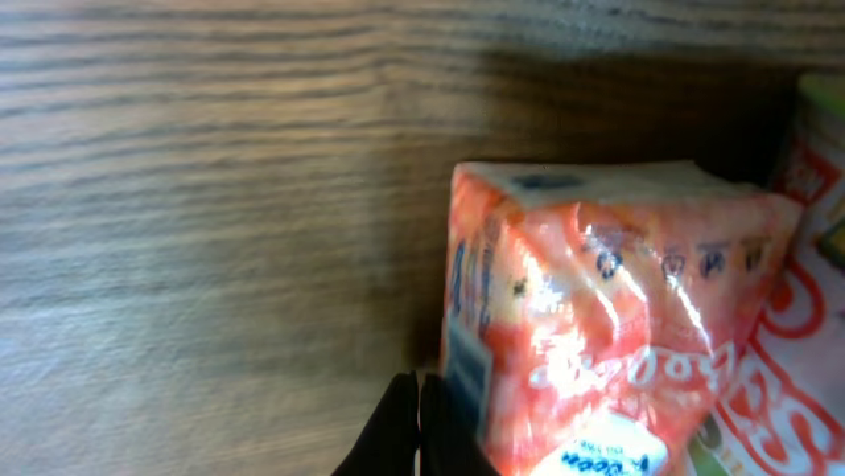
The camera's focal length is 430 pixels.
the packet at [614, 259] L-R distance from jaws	Right 3.1 cm
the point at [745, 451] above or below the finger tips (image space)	Below
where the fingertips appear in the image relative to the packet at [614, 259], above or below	Below
